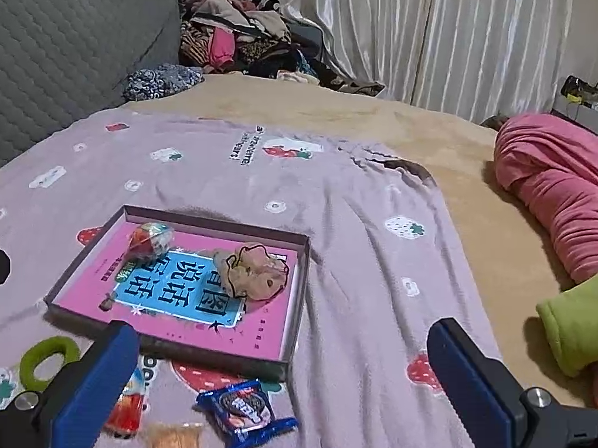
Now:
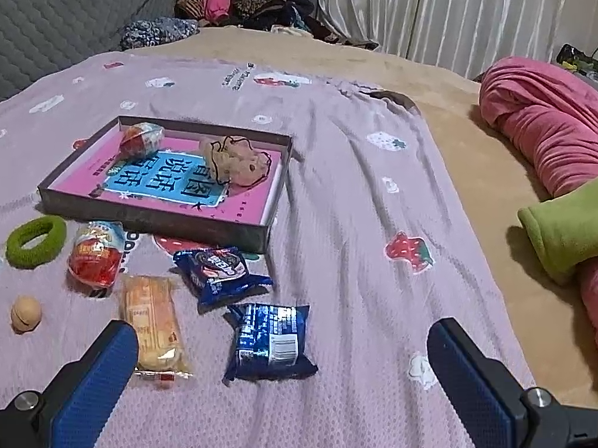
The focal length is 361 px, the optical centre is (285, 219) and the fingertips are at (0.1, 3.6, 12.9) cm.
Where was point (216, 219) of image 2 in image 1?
[236, 349]
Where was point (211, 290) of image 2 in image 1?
[238, 439]
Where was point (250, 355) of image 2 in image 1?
out of view
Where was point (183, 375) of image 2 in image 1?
out of view
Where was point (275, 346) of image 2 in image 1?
out of view
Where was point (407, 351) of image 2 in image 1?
out of view
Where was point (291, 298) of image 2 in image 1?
[316, 436]
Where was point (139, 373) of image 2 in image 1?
out of view
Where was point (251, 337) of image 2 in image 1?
out of view
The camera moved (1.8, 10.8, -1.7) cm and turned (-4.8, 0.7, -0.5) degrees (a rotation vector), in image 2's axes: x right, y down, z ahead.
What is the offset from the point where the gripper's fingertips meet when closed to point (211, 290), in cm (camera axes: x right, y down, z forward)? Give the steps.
Match in image 1: (238, 439)
Lens distortion: too large to triangulate
Estimated depth ~ 30.4 cm
Right of the camera ~ -6.4 cm
Down from the camera ~ 6.1 cm
Offset = (right, down, depth) - fingertips = (-6.4, 6.1, 30.4) - (0.1, 3.6, 12.9) = (-6.5, 2.5, 17.5) cm
If I closed now, would that point be between the fingertips? no
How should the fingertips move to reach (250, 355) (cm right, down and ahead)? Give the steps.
Match in image 1: out of view, so can't triangulate
Estimated depth ~ 25.3 cm
Right of the camera ~ -2.6 cm
Down from the camera ~ 10.1 cm
Offset = (right, down, depth) - fingertips = (-2.6, 10.1, 25.3) - (0.1, 3.6, 12.9) = (-2.7, 6.5, 12.4) cm
If I closed now, would that point be between the fingertips? no
